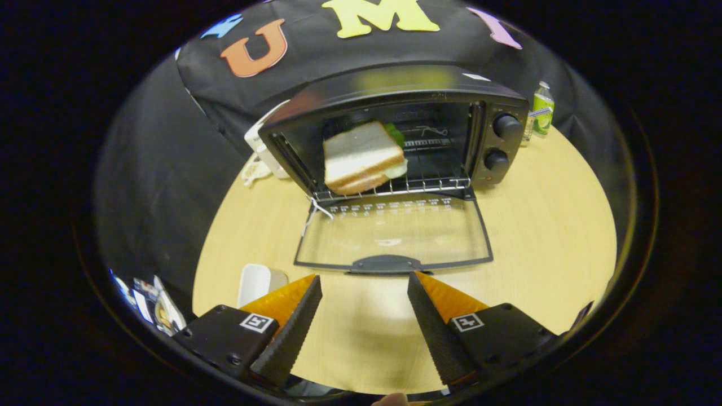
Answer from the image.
spatial distance the white power strip at (262, 152) to the black toaster oven at (395, 101): 0.31 metres
the door handle at (386, 264) observed depth: 0.23 metres
camera range to the surface at (227, 124): 0.56 metres
the black toaster oven at (395, 101) depth (from camera): 0.15 metres
